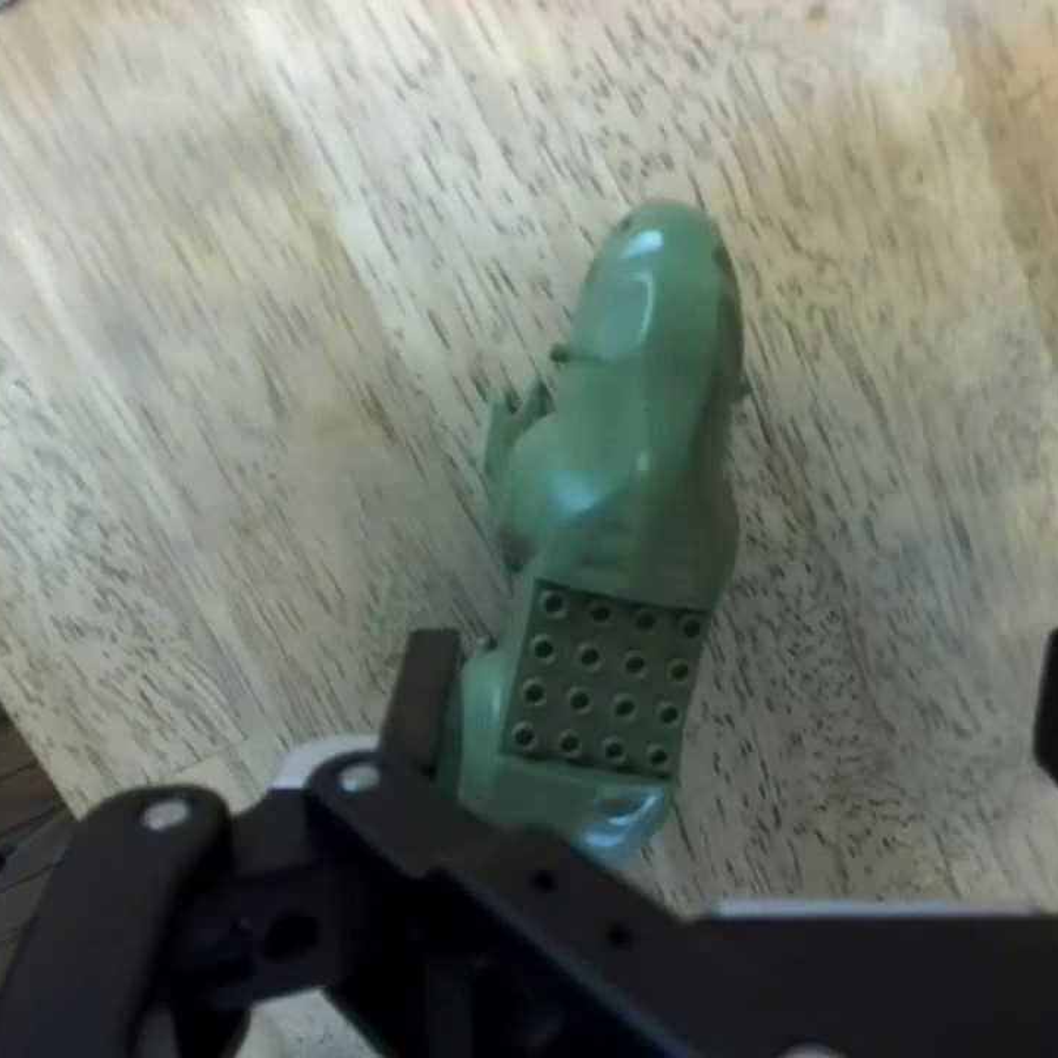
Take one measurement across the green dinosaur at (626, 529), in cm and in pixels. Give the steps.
Physical size ≈ 4.2 cm
Edges: (492, 510), (735, 546)
Size in pixels = √((735 - 492)² + (546 - 510)²) = 246 px
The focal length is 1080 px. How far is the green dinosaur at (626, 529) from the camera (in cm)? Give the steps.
Depth = focal length · physical size / size in pixels = 1080 · 4.2 / 246 = 18.4 cm
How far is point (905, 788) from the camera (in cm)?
25.3
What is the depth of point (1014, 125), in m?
0.22
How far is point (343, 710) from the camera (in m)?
0.23
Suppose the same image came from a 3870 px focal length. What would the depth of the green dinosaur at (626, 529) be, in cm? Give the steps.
Depth = focal length · physical size / size in pixels = 3870 · 4.2 / 246 = 66.1 cm
